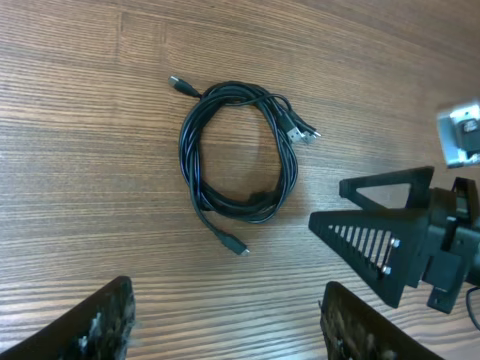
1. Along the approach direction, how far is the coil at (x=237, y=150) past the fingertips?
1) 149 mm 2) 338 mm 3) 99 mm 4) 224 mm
4)
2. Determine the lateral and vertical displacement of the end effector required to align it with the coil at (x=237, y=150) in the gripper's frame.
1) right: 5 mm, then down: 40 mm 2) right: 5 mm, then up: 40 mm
1)
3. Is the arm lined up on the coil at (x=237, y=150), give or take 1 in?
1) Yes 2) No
2)
